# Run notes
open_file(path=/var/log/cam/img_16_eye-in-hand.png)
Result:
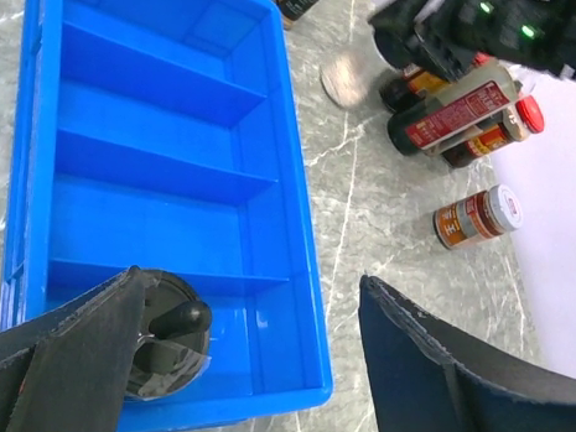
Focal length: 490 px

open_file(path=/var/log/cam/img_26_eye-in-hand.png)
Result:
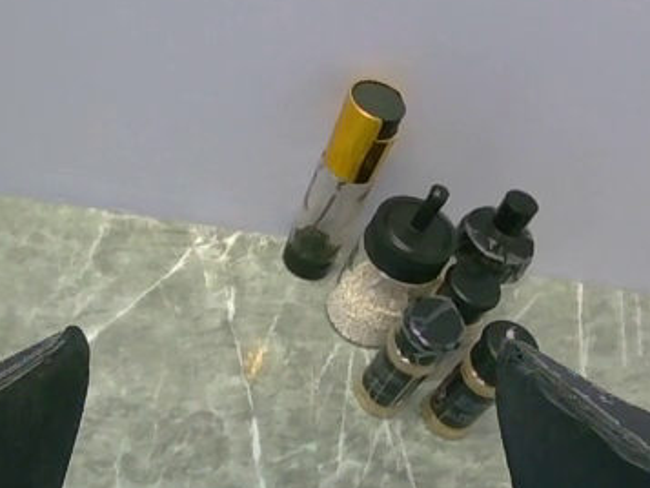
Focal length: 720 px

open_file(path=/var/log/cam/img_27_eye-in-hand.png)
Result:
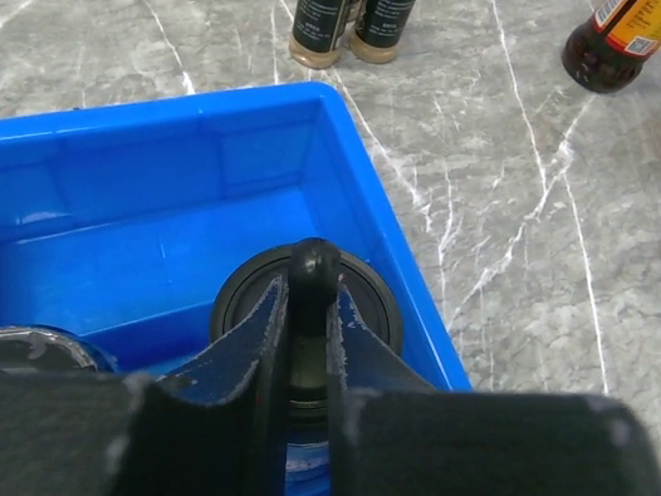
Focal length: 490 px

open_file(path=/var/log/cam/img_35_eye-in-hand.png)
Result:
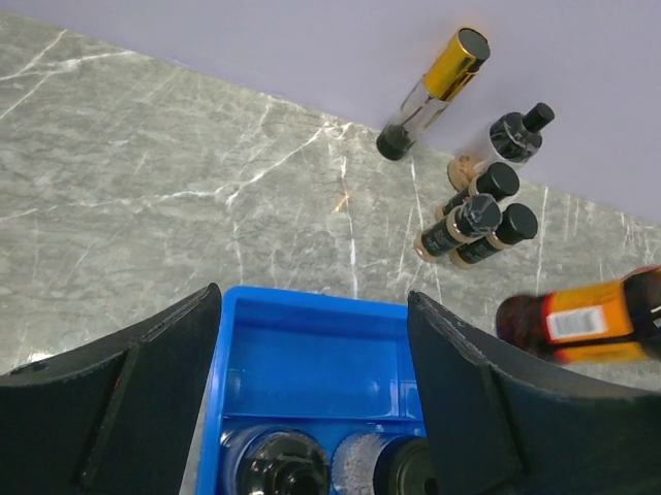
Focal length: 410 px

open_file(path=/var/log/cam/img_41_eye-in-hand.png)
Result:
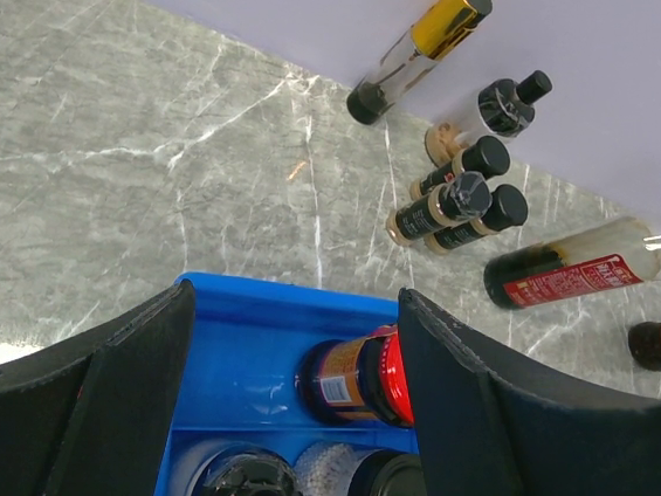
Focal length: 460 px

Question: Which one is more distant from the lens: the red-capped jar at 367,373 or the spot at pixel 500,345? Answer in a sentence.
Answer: Between the red-capped jar at 367,373 and the spot at pixel 500,345, the object deeper in the scene is the red-capped jar at 367,373.

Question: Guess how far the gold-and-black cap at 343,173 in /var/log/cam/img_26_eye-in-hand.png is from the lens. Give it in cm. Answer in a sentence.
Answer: The distance from the camera to the gold-and-black cap at 343,173 in /var/log/cam/img_26_eye-in-hand.png comes out to 49.8 cm.

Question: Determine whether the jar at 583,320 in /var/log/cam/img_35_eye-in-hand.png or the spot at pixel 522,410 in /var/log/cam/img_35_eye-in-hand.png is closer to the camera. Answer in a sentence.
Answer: For the jar at 583,320 in /var/log/cam/img_35_eye-in-hand.png versus the spot at pixel 522,410 in /var/log/cam/img_35_eye-in-hand.png, closer to the camera is the spot at pixel 522,410 in /var/log/cam/img_35_eye-in-hand.png.

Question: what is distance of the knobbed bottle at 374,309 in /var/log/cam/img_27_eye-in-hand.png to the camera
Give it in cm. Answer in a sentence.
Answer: Relative to the camera, the knobbed bottle at 374,309 in /var/log/cam/img_27_eye-in-hand.png sits at a depth of 16.2 cm.

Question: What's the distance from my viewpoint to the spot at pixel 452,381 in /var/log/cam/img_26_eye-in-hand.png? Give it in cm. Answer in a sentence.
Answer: The spot at pixel 452,381 in /var/log/cam/img_26_eye-in-hand.png sits 49.2 cm from the camera.

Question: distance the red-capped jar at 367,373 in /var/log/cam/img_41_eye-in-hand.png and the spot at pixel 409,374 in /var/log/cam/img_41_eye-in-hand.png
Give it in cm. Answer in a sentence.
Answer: Going straight from the red-capped jar at 367,373 in /var/log/cam/img_41_eye-in-hand.png to the spot at pixel 409,374 in /var/log/cam/img_41_eye-in-hand.png covers 15.1 cm.

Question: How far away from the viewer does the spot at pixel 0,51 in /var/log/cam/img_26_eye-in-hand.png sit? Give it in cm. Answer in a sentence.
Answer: The image puts the spot at pixel 0,51 in /var/log/cam/img_26_eye-in-hand.png at a depth of 45.4 cm.

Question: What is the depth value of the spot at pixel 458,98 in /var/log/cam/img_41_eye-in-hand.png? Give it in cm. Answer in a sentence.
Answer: In camera coordinates, the spot at pixel 458,98 in /var/log/cam/img_41_eye-in-hand.png has a depth of 52.4 cm.

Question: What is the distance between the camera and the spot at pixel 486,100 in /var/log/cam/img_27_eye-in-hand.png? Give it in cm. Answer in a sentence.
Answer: The spot at pixel 486,100 in /var/log/cam/img_27_eye-in-hand.png appears at a camera distance of 38.6 cm.

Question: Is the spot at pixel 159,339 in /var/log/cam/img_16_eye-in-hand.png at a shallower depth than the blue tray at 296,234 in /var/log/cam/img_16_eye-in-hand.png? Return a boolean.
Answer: true

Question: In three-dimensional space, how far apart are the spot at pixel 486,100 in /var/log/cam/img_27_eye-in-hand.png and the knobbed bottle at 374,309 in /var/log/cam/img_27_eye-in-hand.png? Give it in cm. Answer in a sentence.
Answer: The Euclidean distance from the spot at pixel 486,100 in /var/log/cam/img_27_eye-in-hand.png to the knobbed bottle at 374,309 in /var/log/cam/img_27_eye-in-hand.png measures 28.5 cm.

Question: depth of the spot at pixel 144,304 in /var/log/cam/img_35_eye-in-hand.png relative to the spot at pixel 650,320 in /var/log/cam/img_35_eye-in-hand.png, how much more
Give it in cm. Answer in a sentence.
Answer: With the spot at pixel 650,320 in /var/log/cam/img_35_eye-in-hand.png set to zero depth, the spot at pixel 144,304 in /var/log/cam/img_35_eye-in-hand.png sits at 11.1 cm.

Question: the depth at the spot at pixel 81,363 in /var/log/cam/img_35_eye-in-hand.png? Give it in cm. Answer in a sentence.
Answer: The distance between the lens and the spot at pixel 81,363 in /var/log/cam/img_35_eye-in-hand.png is 7.8 cm.

